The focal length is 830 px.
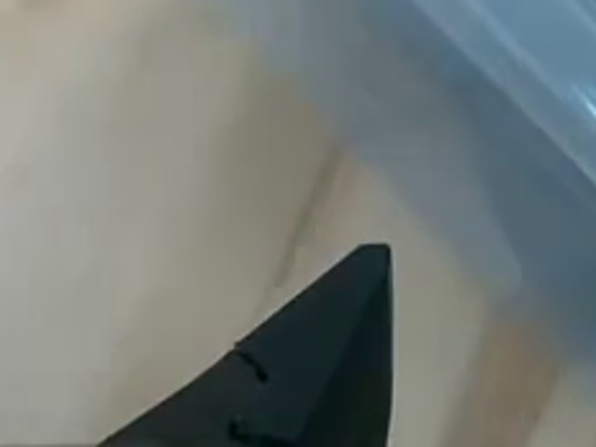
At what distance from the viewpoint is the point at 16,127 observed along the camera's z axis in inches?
8.91

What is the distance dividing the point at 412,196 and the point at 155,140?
7.1cm

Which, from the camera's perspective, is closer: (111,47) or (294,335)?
(294,335)

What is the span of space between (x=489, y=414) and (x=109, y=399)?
3.86 inches

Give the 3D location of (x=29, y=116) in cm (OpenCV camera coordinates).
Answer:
(-6.8, -2.8, 22.7)

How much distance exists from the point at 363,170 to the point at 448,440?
0.252ft

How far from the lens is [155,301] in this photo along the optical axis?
0.22 meters

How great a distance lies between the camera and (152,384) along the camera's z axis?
220 millimetres

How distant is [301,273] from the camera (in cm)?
22.9

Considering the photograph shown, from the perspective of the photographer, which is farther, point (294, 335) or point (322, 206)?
point (322, 206)

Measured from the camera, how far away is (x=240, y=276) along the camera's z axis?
227 millimetres

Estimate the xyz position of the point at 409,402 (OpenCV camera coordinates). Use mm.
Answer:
(31, 48, 227)

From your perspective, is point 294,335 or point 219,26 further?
point 219,26

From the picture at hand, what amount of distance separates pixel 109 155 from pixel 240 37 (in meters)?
0.05

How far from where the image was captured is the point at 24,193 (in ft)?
0.73

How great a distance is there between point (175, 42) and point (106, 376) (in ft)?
0.29

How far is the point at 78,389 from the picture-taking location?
0.714ft

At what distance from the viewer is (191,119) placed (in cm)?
23.2

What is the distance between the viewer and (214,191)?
23.0cm

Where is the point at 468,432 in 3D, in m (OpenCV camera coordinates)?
(0.047, 0.056, 0.227)

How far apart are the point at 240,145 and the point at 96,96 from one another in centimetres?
3.9
